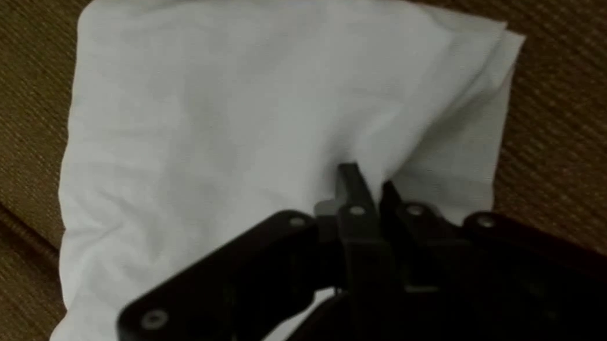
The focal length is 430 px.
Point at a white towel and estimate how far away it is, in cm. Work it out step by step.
Location: (243, 89)
Opposite edges: (61, 175), (492, 177)
Apparent span = √((492 − 61)² + (177 − 175)²) = 431 px
True span ≈ 19.5 cm
Depth = focal length × true span ÷ apparent span = 430 × 19.5 ÷ 431 = 19.5 cm
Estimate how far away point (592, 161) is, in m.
0.16
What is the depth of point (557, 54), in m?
0.16
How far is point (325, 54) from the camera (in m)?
0.18
